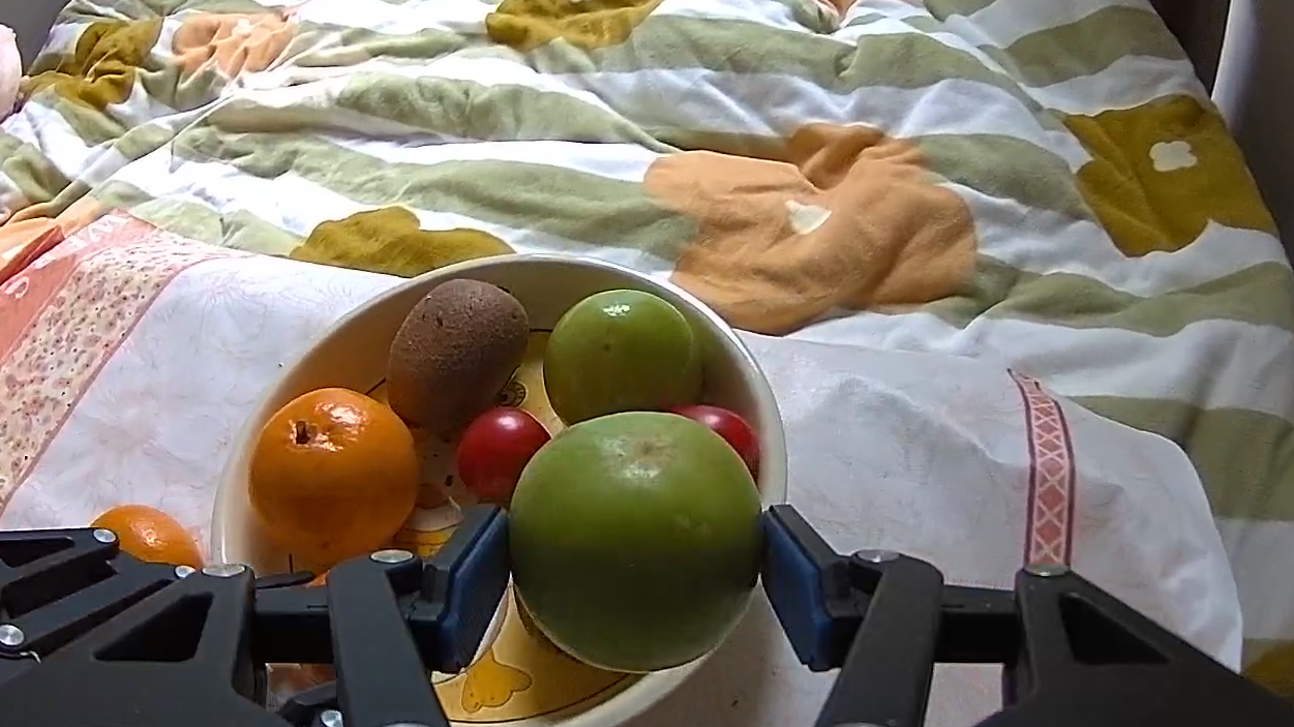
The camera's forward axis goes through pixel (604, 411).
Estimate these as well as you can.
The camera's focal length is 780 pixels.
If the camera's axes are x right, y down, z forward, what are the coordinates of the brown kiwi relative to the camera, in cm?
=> (-6.2, 0.5, 27.4)
